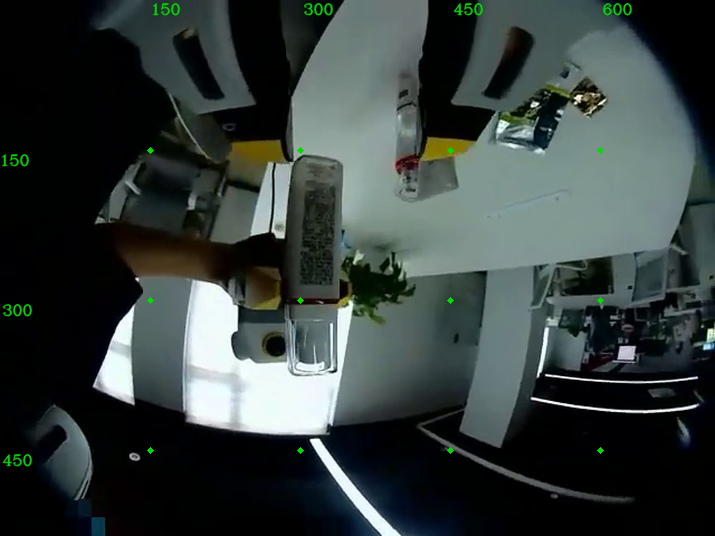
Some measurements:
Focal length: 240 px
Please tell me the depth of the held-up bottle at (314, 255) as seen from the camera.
~12.2 cm
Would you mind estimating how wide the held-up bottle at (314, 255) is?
~3.0 cm
